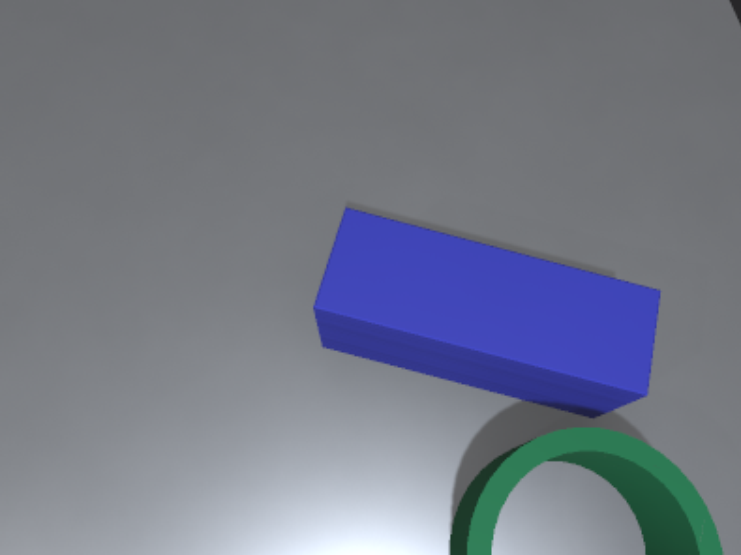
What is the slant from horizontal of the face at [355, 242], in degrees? 0
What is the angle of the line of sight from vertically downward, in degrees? 20
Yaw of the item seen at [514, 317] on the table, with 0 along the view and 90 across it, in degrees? 76
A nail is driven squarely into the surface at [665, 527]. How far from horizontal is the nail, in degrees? 0
